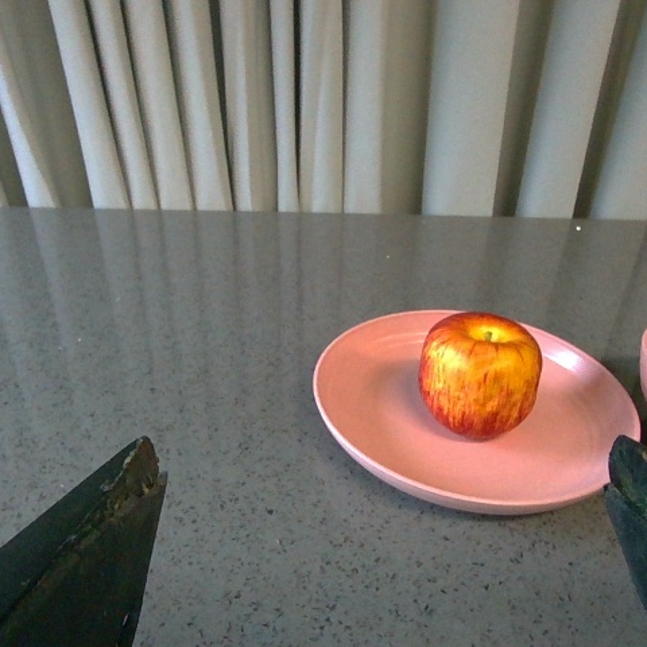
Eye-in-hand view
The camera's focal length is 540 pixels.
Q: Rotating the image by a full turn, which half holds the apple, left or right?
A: right
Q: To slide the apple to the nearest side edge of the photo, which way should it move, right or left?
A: right
